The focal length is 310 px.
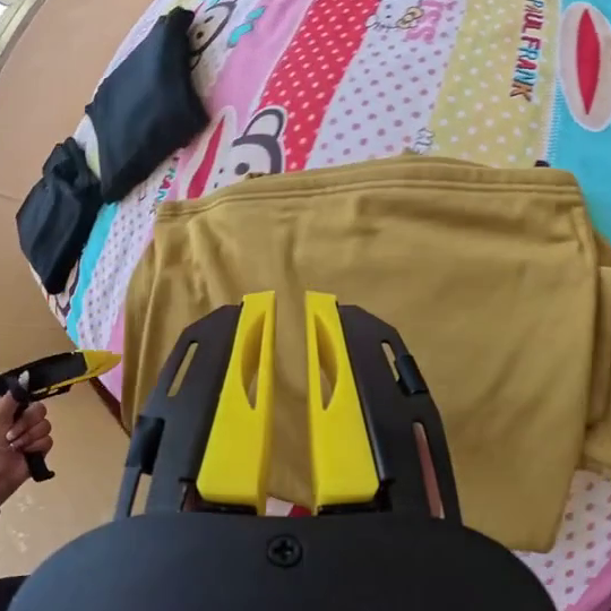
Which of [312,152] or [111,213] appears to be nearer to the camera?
[312,152]

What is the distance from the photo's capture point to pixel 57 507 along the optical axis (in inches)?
28.50

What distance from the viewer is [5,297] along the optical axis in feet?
3.187

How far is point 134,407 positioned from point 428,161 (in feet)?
1.464

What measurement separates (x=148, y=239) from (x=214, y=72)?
11.48 inches

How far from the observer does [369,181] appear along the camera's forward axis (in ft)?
0.877

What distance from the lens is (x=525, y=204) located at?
8.35 inches

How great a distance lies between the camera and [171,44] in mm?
407

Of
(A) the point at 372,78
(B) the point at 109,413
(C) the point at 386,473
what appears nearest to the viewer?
(C) the point at 386,473

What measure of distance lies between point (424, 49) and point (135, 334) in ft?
1.647

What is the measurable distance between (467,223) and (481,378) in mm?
124

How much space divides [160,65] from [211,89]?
0.360 feet

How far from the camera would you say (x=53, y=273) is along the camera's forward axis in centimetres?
49.7

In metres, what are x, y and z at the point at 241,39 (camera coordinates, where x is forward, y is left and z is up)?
(0.393, 0.095, 0.428)

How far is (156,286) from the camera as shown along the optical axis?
371mm

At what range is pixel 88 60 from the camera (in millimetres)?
769

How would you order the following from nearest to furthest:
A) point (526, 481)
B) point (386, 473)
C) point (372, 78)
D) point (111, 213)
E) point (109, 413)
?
point (386, 473)
point (526, 481)
point (372, 78)
point (111, 213)
point (109, 413)

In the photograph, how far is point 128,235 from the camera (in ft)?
1.455

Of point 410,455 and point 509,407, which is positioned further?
point 509,407

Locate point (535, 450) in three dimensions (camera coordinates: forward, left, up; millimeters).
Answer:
(199, -186, -114)

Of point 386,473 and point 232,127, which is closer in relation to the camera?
point 386,473

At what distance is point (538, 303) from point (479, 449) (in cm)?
12.3

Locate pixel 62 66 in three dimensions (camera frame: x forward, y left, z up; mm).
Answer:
(714, 847, 862)
